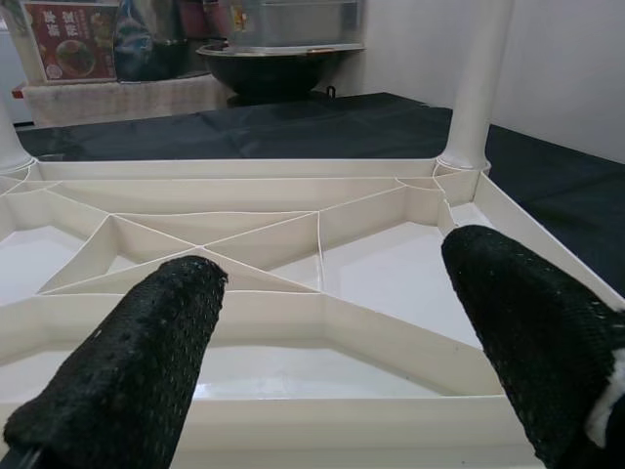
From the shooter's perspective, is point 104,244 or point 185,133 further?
point 185,133

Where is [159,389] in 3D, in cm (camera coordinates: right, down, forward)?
(-2.6, 2.6, 6.6)

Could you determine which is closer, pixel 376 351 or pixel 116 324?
pixel 116 324

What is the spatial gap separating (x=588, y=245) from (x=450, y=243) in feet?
0.973

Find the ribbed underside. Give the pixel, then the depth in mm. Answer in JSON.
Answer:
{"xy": [292, 244], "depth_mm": 297}

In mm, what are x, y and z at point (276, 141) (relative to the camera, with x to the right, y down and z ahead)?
(-59, -133, 584)

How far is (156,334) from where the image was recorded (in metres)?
0.067

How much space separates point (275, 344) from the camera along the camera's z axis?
0.715 feet

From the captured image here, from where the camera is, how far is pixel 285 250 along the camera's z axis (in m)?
0.296

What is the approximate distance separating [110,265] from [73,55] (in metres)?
0.978

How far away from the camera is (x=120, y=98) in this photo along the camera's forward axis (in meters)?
1.054

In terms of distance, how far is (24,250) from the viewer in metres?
0.309

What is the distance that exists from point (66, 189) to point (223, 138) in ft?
0.914

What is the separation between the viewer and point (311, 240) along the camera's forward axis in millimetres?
305

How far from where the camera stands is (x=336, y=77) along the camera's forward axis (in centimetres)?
105.0

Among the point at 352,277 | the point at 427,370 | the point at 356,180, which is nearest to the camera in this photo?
the point at 427,370

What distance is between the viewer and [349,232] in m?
0.327

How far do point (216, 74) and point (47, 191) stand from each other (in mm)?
693
